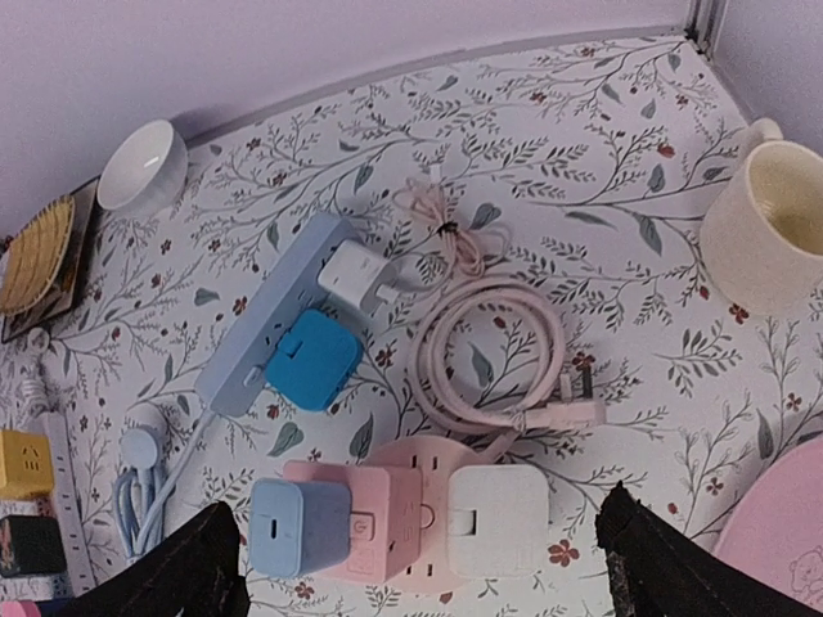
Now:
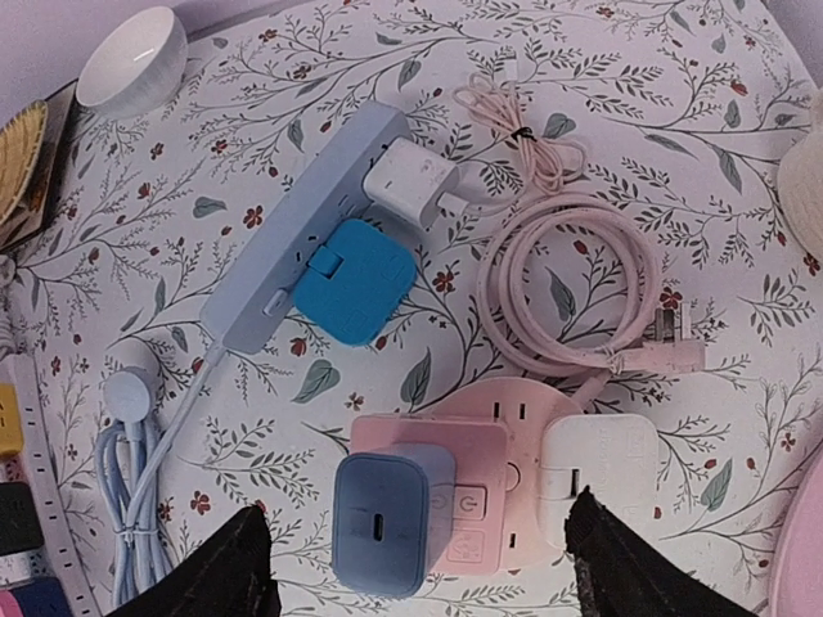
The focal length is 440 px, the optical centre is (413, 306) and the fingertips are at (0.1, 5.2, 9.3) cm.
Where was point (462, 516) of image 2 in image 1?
[356, 536]
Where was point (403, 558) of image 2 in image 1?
[287, 551]
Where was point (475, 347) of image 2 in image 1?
[408, 411]
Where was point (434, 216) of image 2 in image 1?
[376, 304]
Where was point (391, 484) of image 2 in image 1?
[281, 499]
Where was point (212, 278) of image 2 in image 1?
[208, 355]
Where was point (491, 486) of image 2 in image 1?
[378, 514]
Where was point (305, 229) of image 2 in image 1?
[271, 319]
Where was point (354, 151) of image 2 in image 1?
[307, 253]
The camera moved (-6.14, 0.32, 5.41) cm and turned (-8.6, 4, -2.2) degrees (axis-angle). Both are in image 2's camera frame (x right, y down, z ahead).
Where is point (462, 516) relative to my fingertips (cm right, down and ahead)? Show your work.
Same point in image 1: (356, 536)
Lens distortion: too large to triangulate
Estimated depth ≈ 14.3 cm
Right of the camera ≈ 1.7 cm
Down from the camera ≈ 7.4 cm
Offset = (right, down, depth) - fingertips = (1.7, 7.4, 14.3) - (0.1, 5.2, 9.3) = (1.6, 2.2, 5.0) cm
Would the fingertips close on that exact spot? no
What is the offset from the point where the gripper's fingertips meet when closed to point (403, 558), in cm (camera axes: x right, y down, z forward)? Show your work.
Same point in image 1: (287, 551)
Lens distortion: too large to triangulate
Estimated depth ≈ 10.6 cm
Right of the camera ≈ -0.3 cm
Down from the camera ≈ 6.9 cm
Offset = (right, down, depth) - fingertips = (-0.3, 6.9, 10.6) - (0.1, 5.2, 9.3) = (-0.4, 1.7, 1.3) cm
Would the fingertips close on that exact spot? no
